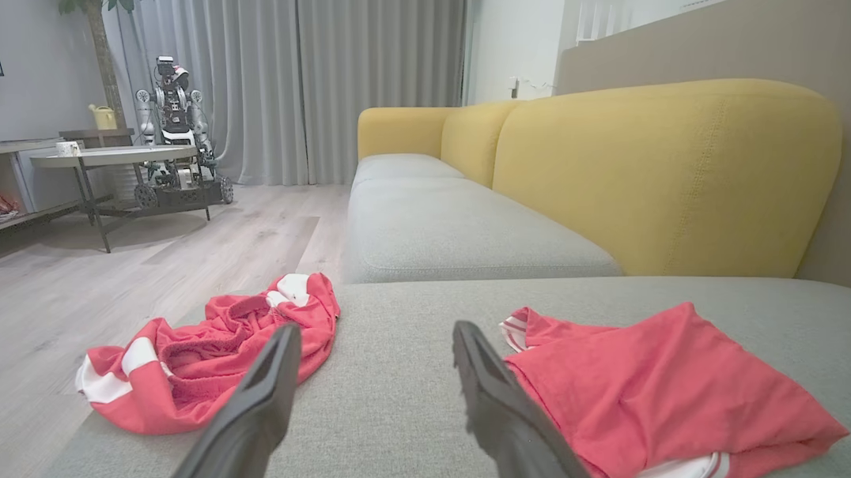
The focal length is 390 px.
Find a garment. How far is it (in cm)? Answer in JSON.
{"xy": [157, 384], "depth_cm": 32.1}
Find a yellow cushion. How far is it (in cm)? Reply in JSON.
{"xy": [681, 171], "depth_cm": 66.0}
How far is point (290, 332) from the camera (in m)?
0.10
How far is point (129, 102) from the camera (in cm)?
292.7
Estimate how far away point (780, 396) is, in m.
0.28
